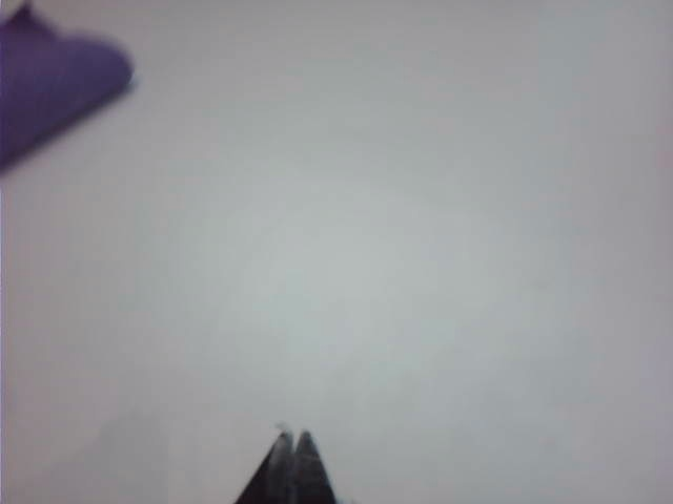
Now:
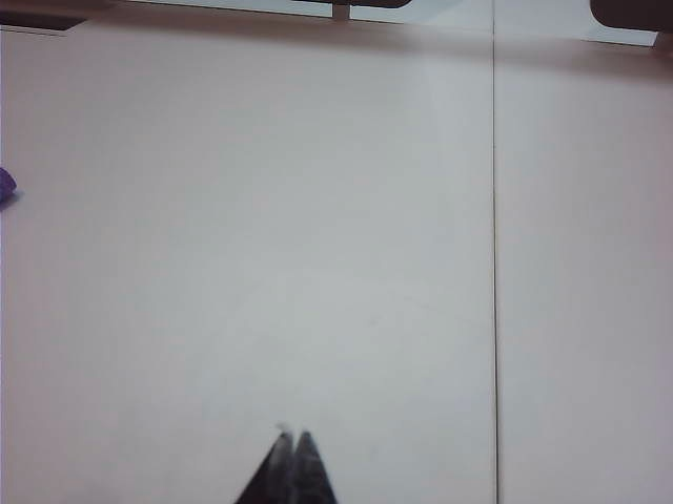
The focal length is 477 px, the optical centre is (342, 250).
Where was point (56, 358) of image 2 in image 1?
[192, 281]
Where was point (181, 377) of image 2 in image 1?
[330, 321]
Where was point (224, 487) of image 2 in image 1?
[391, 457]
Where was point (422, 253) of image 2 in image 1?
[598, 206]
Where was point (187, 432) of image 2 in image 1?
[343, 386]
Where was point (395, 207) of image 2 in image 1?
[561, 145]
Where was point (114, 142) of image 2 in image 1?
[229, 36]
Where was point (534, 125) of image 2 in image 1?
out of view
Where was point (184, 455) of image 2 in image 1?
[342, 412]
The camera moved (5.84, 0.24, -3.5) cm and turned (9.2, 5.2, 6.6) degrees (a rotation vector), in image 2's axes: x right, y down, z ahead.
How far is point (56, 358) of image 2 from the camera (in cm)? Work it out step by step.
Match in image 1: (192, 281)
Lens distortion: small
With the camera's turn undone = (192, 281) rotated by (-9.2, -5.2, -6.6) degrees = (148, 383)
Disparity in x = 148 - 56 = 92 px
Pixels from centre = 148 - 342 = -194 px
Depth = (focal length * move right - pixels from centre * move ahead) / disparity = (477 * 5.84 - (-194) * (-3.5)) / 92 = (2785.68 - 679) / 92 = 2106.68 / 92 = 22.9 cm
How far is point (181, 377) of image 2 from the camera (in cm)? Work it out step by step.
Match in image 1: (330, 321)
Lens distortion: small
With the camera's turn undone = (330, 321) rotated by (-9.2, -5.2, -6.6) degrees = (298, 406)
Disparity in x = 298 - 181 = 117 px
Pixels from centre = 298 - 342 = -44 px
Depth = (focal length * move right - pixels from centre * move ahead) / disparity = (477 * 5.84 - (-44) * (-3.5)) / 117 = (2785.68 - 154) / 117 = 2631.68 / 117 = 22.5 cm
